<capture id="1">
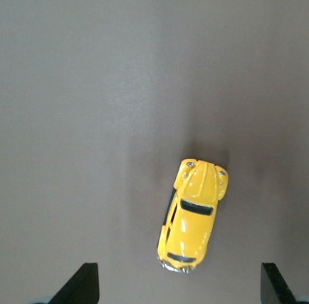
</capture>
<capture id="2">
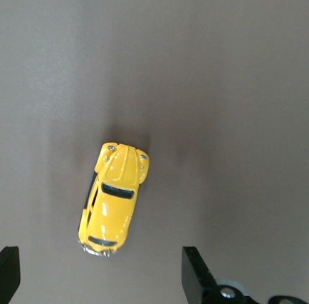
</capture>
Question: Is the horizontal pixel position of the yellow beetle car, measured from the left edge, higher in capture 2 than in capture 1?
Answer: no

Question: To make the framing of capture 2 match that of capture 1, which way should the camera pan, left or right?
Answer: left

